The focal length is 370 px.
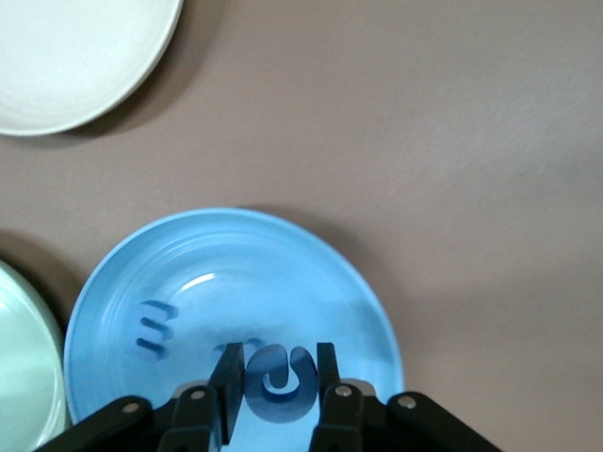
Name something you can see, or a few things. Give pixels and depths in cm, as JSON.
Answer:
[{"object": "blue plate", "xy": [236, 264], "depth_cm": 20.5}, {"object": "blue letter", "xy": [277, 381], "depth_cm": 14.8}]

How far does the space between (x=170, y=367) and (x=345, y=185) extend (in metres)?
0.150

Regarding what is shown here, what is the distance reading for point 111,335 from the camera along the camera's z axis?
21.0cm

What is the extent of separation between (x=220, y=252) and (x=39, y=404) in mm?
160

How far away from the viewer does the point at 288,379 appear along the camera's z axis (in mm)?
161

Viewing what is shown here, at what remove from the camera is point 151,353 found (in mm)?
211

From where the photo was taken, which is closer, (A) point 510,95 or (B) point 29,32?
(A) point 510,95

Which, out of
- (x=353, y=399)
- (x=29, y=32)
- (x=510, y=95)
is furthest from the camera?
(x=29, y=32)

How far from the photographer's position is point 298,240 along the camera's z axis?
0.193m

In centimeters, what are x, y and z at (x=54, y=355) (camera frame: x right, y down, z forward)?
(-14.9, 7.6, 21.5)

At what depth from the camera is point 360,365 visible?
0.658ft

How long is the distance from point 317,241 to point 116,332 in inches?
5.11

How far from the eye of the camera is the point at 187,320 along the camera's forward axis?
0.214 meters

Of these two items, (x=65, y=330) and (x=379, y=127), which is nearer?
(x=379, y=127)

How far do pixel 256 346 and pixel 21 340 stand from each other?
6.25 inches

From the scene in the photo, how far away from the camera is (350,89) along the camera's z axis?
8.35 inches

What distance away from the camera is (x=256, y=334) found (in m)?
0.210

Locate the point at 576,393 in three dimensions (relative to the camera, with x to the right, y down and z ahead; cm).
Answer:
(15.6, 9.5, 20.7)
